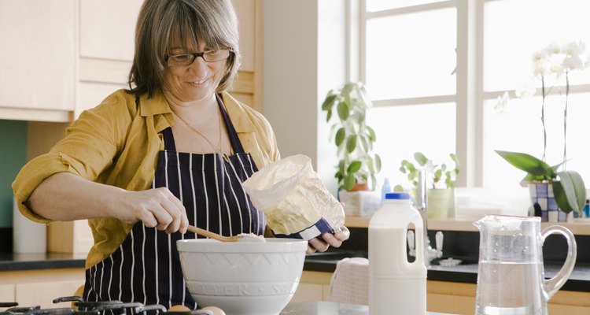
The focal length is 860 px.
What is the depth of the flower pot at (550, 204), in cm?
317.2
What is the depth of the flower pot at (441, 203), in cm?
360.7
